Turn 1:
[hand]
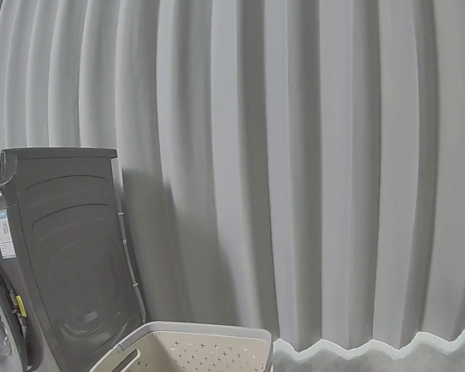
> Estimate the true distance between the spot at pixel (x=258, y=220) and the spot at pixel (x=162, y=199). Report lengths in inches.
16 in or so.
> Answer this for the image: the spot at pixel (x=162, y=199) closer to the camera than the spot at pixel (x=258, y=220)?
No
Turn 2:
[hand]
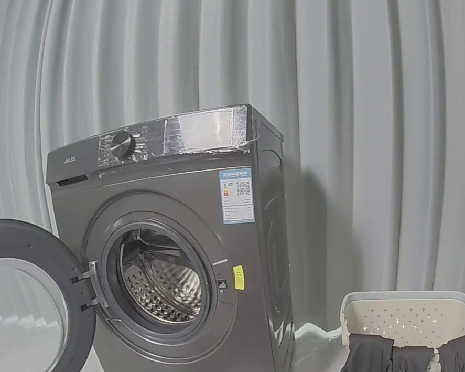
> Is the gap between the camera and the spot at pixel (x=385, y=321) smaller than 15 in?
No
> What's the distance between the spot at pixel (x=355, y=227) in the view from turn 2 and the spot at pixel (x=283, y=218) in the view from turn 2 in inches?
Around 16 in, point to point.
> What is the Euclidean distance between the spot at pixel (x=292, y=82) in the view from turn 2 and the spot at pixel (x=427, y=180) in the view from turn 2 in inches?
Around 26 in.
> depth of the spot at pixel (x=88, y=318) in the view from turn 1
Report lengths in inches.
About 29 in from the camera.
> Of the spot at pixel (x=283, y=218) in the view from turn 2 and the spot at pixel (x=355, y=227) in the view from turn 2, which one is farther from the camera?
The spot at pixel (x=355, y=227) in the view from turn 2 is the farther one.
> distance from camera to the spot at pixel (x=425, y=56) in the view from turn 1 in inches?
About 30 in.
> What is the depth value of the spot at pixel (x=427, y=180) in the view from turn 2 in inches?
It's about 36 in away.
